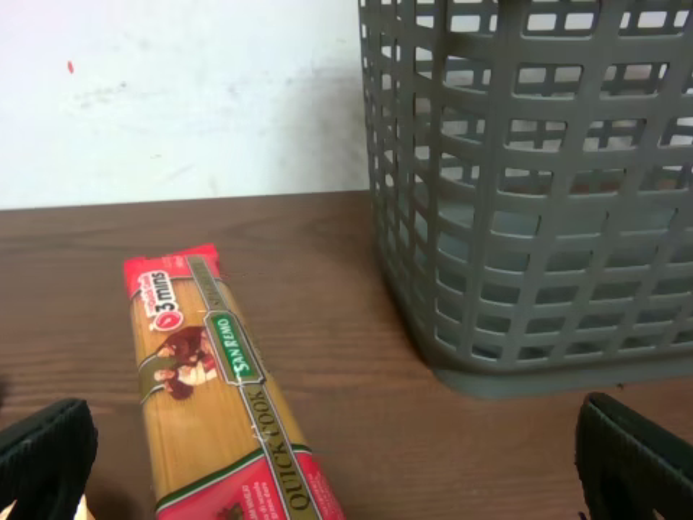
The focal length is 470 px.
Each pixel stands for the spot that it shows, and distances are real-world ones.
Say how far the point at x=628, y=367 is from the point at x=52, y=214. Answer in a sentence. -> distance from the point at x=628, y=367 to the point at x=52, y=214 is roughly 61.8 cm
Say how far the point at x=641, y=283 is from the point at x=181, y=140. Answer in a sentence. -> distance from the point at x=641, y=283 to the point at x=181, y=140 is roughly 50.1 cm
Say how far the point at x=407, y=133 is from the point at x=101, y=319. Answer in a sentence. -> distance from the point at x=407, y=133 to the point at x=101, y=319 is roughly 29.6 cm
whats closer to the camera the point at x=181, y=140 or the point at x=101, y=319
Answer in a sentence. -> When the point at x=181, y=140 and the point at x=101, y=319 are compared by distance to the camera, the closer is the point at x=101, y=319.
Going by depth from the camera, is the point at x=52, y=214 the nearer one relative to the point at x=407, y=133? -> nope
